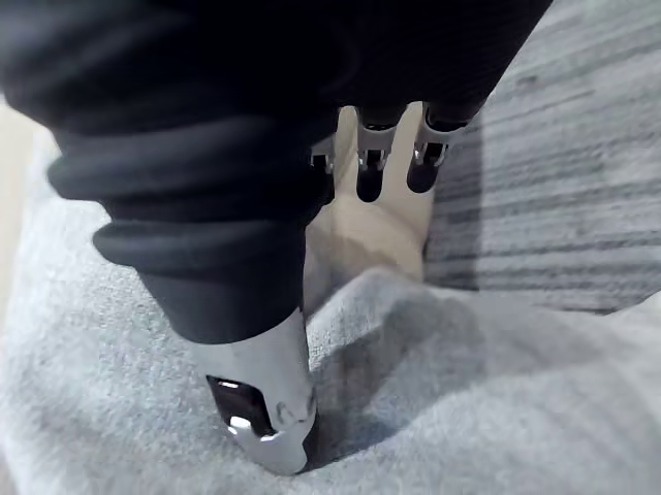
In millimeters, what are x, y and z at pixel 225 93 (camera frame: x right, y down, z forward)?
(-14, -24, 45)

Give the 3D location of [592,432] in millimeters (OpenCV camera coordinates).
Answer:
(89, 57, 101)

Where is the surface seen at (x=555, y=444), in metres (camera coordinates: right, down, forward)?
(0.072, 0.057, 0.095)

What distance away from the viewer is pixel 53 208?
14.1cm

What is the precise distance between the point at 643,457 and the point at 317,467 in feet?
0.36

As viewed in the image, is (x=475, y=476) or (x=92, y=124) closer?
(x=92, y=124)

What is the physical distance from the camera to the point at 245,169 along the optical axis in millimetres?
50

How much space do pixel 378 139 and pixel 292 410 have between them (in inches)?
4.82

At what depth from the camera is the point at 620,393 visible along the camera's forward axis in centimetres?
11.3

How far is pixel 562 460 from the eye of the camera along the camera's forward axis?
0.304ft

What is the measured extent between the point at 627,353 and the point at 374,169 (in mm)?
138

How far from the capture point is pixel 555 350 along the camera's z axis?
0.408 feet

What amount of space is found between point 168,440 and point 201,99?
84 millimetres

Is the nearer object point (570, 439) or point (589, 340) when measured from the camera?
point (570, 439)

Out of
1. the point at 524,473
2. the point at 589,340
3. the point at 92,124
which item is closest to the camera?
the point at 92,124

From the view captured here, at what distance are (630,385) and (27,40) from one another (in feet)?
0.62

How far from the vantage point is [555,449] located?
0.310 feet

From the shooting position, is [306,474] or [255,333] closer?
[255,333]

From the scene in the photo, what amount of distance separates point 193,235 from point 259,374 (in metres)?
0.04

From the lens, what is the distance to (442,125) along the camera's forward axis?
12.8 centimetres

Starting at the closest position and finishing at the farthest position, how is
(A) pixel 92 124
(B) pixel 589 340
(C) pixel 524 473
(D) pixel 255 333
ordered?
1. (A) pixel 92 124
2. (D) pixel 255 333
3. (C) pixel 524 473
4. (B) pixel 589 340

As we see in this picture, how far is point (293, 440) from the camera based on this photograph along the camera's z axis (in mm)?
87

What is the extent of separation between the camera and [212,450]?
81mm
